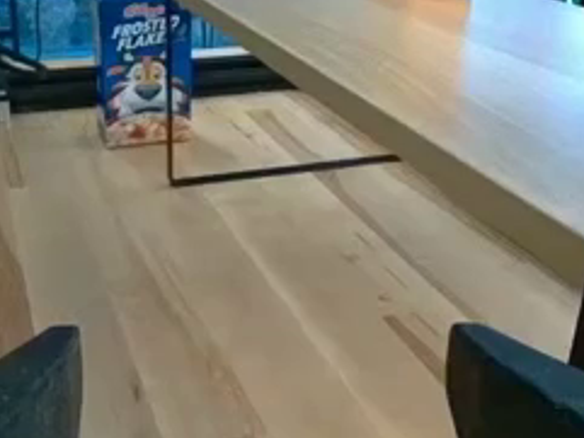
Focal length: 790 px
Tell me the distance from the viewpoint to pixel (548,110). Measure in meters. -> 0.278 m.
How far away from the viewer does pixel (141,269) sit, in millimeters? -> 459 mm.
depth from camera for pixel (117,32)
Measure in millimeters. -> 606 mm.
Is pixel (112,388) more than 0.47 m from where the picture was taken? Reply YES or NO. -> NO.
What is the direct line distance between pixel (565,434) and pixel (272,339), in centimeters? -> 32.8 cm.
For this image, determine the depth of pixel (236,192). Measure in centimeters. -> 57.0 cm.
